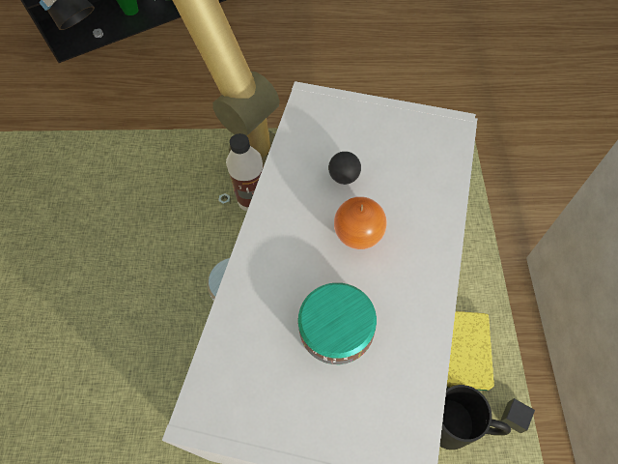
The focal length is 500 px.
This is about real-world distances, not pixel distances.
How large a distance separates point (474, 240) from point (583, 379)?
63.8 cm

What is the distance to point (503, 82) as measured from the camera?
1935 mm

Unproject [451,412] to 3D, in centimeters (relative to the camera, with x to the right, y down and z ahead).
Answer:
(21.1, 26.7, 72.8)

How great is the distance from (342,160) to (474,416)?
0.412 metres

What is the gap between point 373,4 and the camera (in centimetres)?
218.2

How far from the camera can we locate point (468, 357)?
2.436 ft

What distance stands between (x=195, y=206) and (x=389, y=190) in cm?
41.2

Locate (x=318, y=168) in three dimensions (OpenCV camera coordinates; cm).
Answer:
(1.3, -8.5, 67.6)

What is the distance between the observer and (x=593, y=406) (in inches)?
46.18

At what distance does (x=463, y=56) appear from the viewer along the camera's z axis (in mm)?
2011

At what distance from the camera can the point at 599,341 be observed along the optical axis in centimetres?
114.1

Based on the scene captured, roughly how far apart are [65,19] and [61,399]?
701mm

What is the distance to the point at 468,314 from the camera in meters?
0.775

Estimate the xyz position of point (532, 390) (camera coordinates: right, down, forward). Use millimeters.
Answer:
(626, 443, 1362)

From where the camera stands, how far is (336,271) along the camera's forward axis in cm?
60.1

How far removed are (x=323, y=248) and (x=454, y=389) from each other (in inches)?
10.48

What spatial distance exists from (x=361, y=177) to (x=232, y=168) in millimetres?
245

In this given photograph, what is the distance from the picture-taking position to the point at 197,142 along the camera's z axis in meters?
0.997

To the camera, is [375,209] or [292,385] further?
[375,209]
